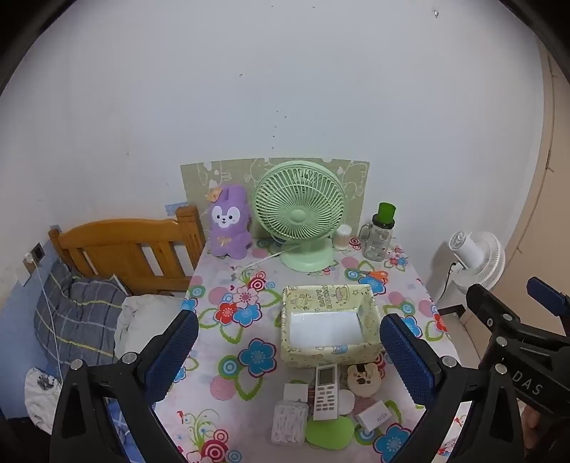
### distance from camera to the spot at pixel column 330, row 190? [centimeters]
44.6 cm.

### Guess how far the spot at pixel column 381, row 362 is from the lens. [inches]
15.9 in.

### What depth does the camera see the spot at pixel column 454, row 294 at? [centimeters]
114.0 cm.

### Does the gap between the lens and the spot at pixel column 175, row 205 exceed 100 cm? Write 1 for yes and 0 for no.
0

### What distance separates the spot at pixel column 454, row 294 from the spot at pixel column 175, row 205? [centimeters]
164.9 cm.

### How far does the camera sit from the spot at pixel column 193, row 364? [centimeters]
40.1 cm.

